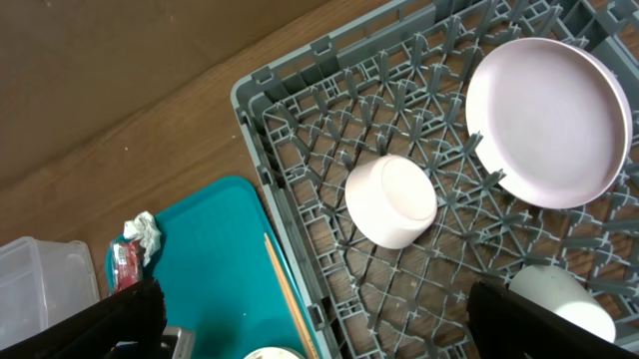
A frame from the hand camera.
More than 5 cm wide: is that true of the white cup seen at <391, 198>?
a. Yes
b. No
a.
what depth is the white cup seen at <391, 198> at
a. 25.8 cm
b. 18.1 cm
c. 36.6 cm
c.
